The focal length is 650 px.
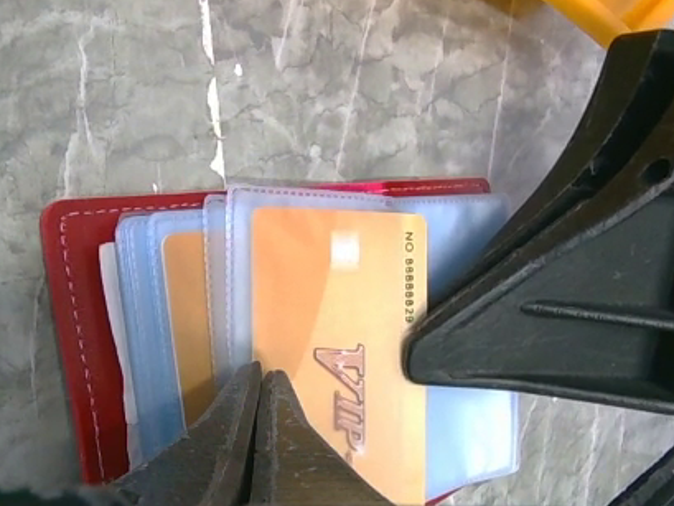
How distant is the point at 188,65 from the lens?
152 mm

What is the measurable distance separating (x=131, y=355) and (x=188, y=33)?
0.076 metres

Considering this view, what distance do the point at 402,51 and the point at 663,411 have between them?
0.130 m

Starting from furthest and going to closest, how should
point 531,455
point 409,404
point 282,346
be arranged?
point 531,455 > point 409,404 > point 282,346

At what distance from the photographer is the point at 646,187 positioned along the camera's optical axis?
6.59 inches

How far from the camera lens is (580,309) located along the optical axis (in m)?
0.177

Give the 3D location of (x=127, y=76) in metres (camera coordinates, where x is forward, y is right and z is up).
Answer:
(0.140, -0.045, 0.038)

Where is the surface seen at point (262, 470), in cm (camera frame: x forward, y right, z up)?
(8.5, -1.0, -2.9)

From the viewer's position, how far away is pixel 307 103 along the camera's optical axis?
180 millimetres

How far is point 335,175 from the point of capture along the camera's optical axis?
0.187m

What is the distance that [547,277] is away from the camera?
0.572 feet

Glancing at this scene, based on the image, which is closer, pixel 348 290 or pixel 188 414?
pixel 188 414

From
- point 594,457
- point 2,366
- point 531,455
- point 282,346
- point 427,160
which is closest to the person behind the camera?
point 2,366

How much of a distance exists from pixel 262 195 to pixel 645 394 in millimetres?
117

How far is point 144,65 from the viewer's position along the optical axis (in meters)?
0.143

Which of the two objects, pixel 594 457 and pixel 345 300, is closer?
pixel 345 300

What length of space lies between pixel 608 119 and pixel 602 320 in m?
0.059

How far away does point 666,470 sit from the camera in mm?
389

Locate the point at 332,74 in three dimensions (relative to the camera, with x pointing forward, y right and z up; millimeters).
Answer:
(187, -2, 50)

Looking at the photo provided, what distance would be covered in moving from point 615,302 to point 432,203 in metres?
0.057

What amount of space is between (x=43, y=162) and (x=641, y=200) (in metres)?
0.140

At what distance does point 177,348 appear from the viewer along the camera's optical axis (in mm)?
136
